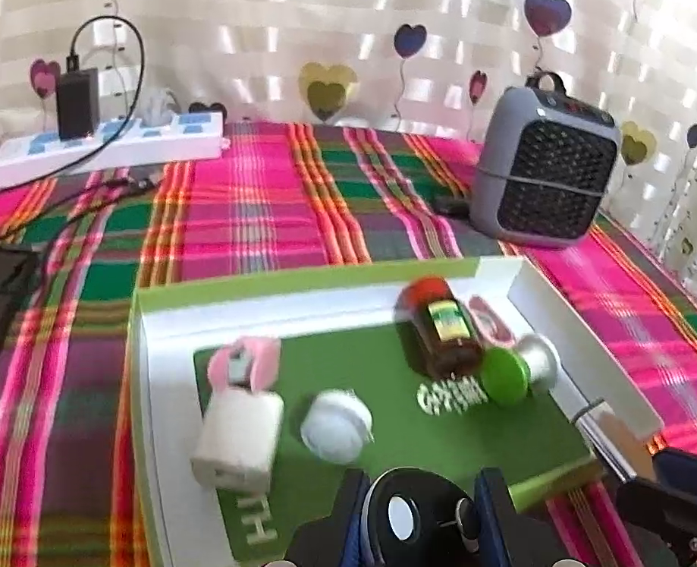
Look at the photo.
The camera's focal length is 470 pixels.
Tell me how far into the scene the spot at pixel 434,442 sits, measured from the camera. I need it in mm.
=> About 208 millimeters from the camera.
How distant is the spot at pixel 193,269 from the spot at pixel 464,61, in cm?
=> About 43 centimeters.
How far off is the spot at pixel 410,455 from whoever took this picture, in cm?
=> About 20 centimeters.
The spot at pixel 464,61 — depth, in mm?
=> It's roughly 523 millimeters from the lens.
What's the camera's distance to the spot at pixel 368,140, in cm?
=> Roughly 53 centimeters.
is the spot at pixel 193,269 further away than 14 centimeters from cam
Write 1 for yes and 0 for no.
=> 1
